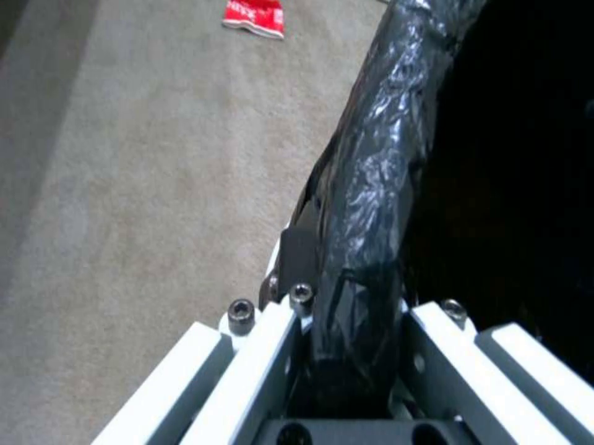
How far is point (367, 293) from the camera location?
74 millimetres

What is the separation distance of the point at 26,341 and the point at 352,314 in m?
0.53

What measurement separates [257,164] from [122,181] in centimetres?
25.2

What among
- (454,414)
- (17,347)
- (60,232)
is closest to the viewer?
(454,414)

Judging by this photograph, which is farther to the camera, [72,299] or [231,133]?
[231,133]

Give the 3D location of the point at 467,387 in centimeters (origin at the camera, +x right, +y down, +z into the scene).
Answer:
(3.6, 2.6, 6.4)

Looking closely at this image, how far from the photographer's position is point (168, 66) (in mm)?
703

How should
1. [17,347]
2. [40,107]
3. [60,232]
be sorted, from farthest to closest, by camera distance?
[40,107] > [60,232] > [17,347]

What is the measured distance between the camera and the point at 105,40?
2.329ft

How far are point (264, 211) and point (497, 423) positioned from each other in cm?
53.5

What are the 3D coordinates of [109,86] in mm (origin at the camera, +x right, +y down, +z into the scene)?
(-402, -219, 648)

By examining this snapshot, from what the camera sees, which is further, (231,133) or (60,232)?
(231,133)

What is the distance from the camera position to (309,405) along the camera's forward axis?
7.9 centimetres

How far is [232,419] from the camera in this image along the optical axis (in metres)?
0.06

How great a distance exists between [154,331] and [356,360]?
453 millimetres

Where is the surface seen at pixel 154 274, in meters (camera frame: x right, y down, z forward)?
(-0.231, 0.064, 0.491)

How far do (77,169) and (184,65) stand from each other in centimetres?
29.7

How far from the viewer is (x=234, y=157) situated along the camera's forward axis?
623 mm

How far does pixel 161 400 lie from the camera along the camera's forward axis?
6.4 centimetres

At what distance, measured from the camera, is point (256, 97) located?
70.8cm

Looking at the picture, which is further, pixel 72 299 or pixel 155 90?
pixel 155 90

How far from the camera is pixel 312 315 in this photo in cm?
8.2

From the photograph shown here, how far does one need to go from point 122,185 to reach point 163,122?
137mm
